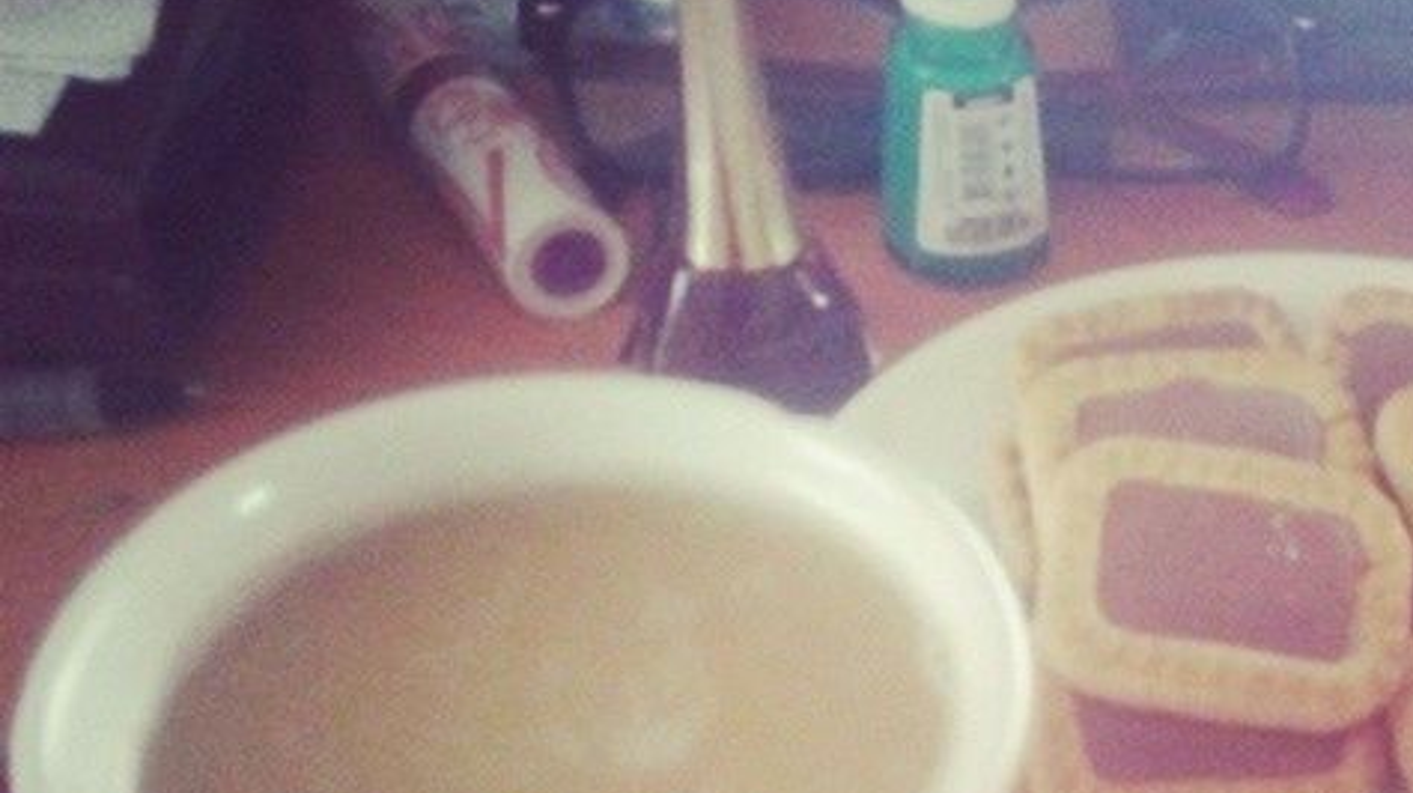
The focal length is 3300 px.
Operator: closest to cam between the jam-filled biscuit located at (x=1220, y=582) and the eyeglasses located at (x=833, y=79)?
Robot: The jam-filled biscuit.
Operator: I'm curious how long the jam-filled biscuit located at (x=1220, y=582) is.
Robot: 5.1 cm.
Operator: Could you work out the distance between the eyeglasses located at (x=833, y=79) and the jam-filled biscuit located at (x=1220, y=582)?
Robot: 17.3 cm.
